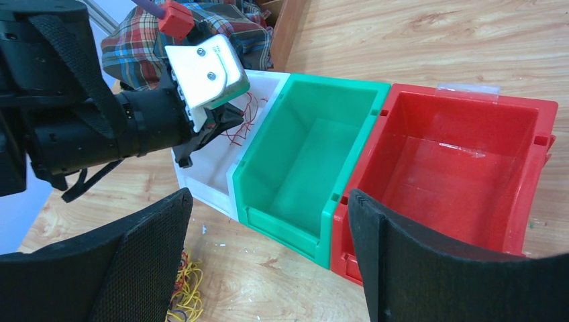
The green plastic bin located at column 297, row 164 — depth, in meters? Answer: 0.372 meters
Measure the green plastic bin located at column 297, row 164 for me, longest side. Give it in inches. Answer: 7.2 inches
